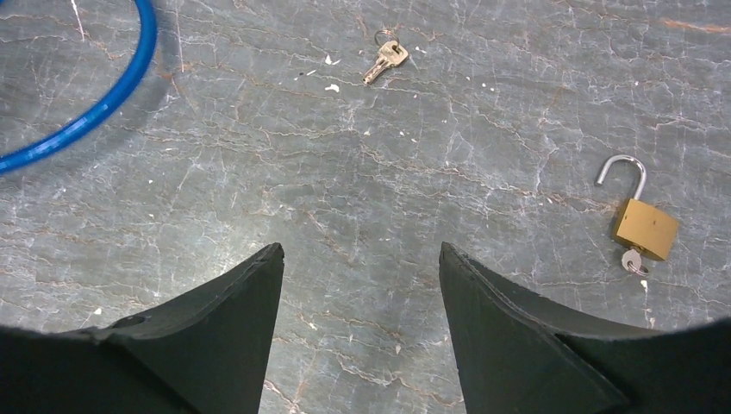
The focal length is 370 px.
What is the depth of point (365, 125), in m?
0.284
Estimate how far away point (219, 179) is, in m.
0.275
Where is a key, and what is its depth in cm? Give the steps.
Pixel: (391, 53)
Edge pixels: (364, 82), (400, 45)
Size in pixels = √((400 - 364)² + (82 - 45)²) = 52 px
Physical size ≈ 4.3 cm
Distance = focal length × physical size / size in pixels = 370 × 4.3 / 52 = 30.6 cm
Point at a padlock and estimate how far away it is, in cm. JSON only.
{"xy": [646, 228], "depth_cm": 25.4}
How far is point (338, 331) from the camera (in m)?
0.251
